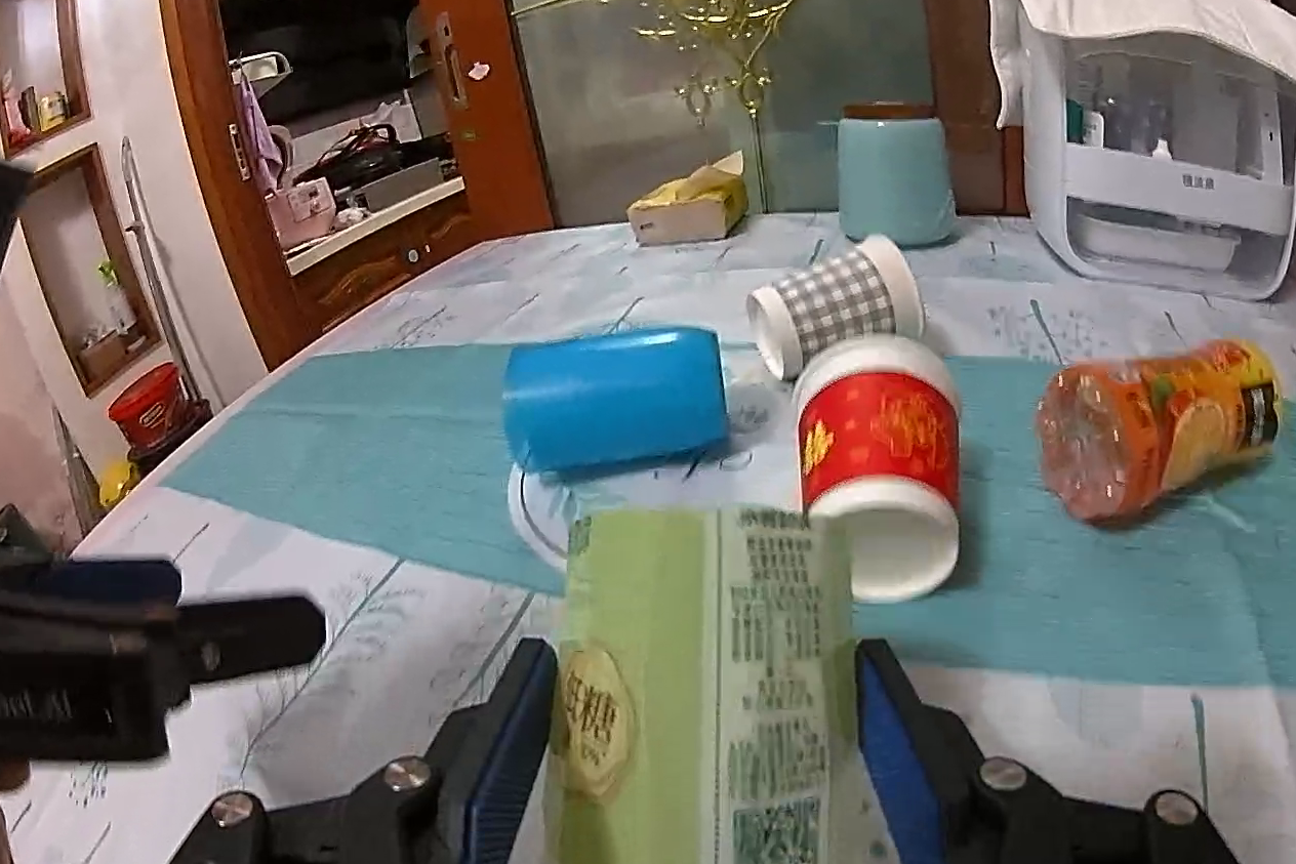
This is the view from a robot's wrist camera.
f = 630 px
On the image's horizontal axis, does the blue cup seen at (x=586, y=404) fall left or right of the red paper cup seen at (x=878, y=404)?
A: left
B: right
A
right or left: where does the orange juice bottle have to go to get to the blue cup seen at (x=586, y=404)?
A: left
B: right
A
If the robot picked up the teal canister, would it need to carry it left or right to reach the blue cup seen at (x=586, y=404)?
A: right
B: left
B
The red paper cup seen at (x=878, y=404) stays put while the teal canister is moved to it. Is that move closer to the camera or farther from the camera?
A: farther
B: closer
B
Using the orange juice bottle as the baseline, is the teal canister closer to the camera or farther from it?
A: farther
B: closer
A
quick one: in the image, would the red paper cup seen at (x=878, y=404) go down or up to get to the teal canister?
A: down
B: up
B
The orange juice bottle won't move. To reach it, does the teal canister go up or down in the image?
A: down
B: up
A
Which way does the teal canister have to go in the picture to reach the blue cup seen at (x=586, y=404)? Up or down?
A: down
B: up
A
